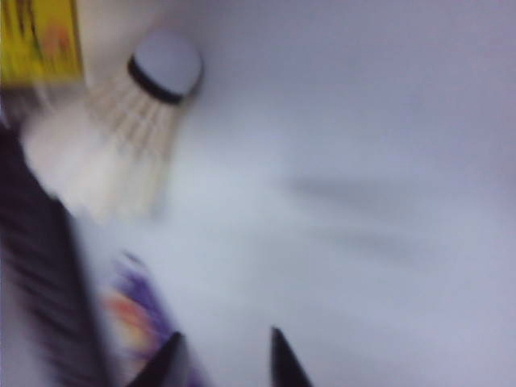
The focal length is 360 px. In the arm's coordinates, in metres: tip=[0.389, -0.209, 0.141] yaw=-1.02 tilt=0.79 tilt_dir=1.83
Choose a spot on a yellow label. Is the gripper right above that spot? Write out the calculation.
Yellow label: pixel (40, 48)
Spot straight below the gripper: (357, 262)
Gap right in the image ≈ -0.170 m
Gap up in the image ≈ 0.077 m
Image right, in the arm's axes = (cos(yaw), sin(yaw)) = (cos(-1.02), sin(-1.02)) = (0.523, -0.852)
Image up, in the arm's axes = (-sin(yaw), cos(yaw)) = (0.852, 0.523)
Move = gap right × image right + gap up × image up = -0.170 × (0.523, -0.852) + 0.077 × (0.852, 0.523) = (-0.023, 0.185) m
New position = tip + move = (0.389, -0.209) + (-0.023, 0.185) = (0.366, -0.024) m
Length of the move = √((-0.023)² + 0.185²) = 0.186 m
Lined up (within 0.02 m)? 0.186 ≥ 0.02, so no
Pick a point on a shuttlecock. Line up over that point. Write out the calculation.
Shuttlecock: pixel (97, 153)
Spot straight below the gripper: (357, 262)
Gap right in the image ≈ -0.100 m
Gap up in the image ≈ 0.032 m
Image right, in the arm's axes = (cos(yaw), sin(yaw)) = (cos(-1.02), sin(-1.02)) = (0.523, -0.852)
Image up, in the arm's axes = (-sin(yaw), cos(yaw)) = (0.852, 0.523)
Move = gap right × image right + gap up × image up = -0.100 × (0.523, -0.852) + 0.032 × (0.852, 0.523) = (-0.025, 0.102) m
New position = tip + move = (0.389, -0.209) + (-0.025, 0.102) = (0.364, -0.107) m
Length of the move = √((-0.025)² + 0.102²) = 0.105 m
Already lined up (within 0.02 m)? 0.105 ≥ 0.02, so no
